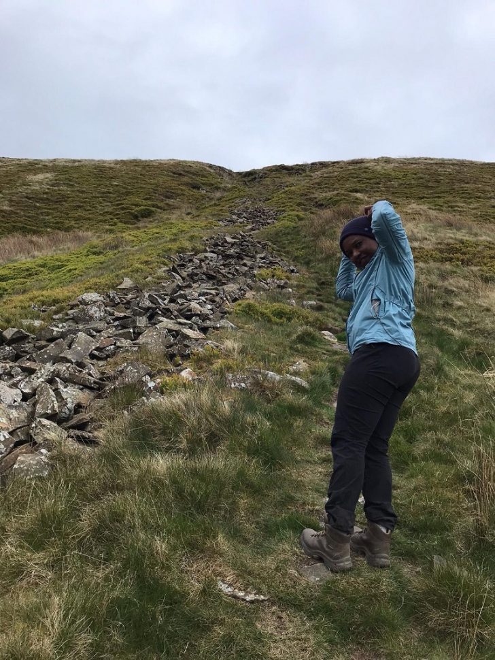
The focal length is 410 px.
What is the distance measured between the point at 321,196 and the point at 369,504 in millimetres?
35652

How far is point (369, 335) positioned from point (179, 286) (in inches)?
393

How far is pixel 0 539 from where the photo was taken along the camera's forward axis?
307 cm

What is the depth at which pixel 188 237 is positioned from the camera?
69.3 ft

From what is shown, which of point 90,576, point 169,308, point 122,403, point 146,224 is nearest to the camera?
point 90,576

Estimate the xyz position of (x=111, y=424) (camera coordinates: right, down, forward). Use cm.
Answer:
(-161, 112, 487)

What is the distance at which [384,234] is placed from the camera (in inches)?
122

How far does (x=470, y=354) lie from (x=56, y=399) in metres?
8.32

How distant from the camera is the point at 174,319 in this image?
379 inches

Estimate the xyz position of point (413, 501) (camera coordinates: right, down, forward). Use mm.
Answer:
(1591, 1636, 3947)

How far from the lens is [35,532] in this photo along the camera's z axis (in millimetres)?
3145

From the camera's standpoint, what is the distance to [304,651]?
8.28ft

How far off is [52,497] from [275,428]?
2.55 metres

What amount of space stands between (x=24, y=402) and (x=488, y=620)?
209 inches

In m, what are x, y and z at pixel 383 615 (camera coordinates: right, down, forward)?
(0.89, 1.86, 2.70)

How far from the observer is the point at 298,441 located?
4965mm

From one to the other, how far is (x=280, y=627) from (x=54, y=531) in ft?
5.93

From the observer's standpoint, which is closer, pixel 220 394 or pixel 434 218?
pixel 220 394

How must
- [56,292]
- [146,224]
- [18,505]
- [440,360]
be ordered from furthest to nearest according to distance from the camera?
[146,224], [56,292], [440,360], [18,505]

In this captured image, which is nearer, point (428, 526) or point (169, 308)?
point (428, 526)

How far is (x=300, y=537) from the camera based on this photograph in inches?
135

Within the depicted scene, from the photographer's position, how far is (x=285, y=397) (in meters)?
5.92

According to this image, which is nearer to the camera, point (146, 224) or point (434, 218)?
point (434, 218)
